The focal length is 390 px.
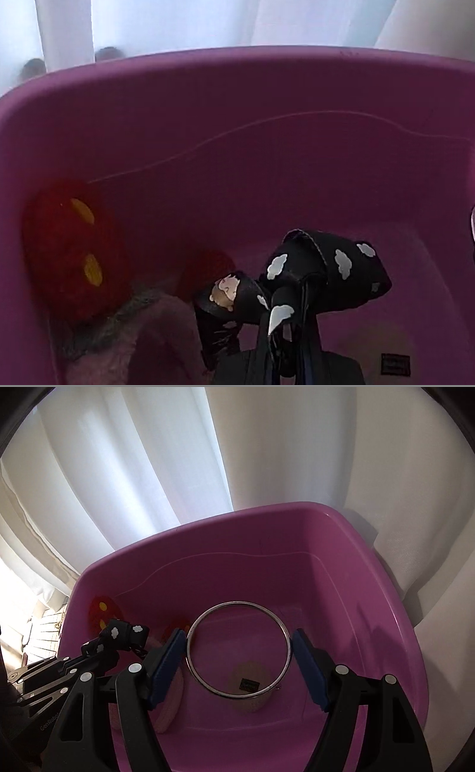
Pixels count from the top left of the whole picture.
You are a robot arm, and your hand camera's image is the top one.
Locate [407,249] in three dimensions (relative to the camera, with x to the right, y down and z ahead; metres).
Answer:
(0.166, 0.054, 0.355)

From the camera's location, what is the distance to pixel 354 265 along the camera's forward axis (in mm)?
125

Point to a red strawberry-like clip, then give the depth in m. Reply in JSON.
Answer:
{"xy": [74, 253], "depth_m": 0.153}

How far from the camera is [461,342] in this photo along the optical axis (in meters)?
0.304

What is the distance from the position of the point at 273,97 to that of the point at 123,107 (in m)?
0.079

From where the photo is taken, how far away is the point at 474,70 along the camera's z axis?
229mm

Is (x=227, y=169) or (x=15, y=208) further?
(x=227, y=169)

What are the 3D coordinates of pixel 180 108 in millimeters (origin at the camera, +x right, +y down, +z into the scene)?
(-29, -43, 194)

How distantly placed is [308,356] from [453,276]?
0.307 metres

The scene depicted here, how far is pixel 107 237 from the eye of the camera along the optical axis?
17.0 cm

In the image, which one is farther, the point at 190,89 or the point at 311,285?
the point at 190,89

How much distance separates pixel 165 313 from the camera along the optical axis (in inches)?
7.96

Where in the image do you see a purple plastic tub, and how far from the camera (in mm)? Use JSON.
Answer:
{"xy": [223, 88], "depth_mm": 194}

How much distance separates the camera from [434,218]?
34.6cm

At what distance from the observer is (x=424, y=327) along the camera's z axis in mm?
311

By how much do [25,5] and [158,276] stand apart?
0.830ft

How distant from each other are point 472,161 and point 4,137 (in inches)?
13.17

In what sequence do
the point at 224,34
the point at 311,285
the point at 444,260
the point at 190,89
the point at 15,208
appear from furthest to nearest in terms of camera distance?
1. the point at 444,260
2. the point at 224,34
3. the point at 190,89
4. the point at 15,208
5. the point at 311,285

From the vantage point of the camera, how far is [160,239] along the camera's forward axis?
266 mm
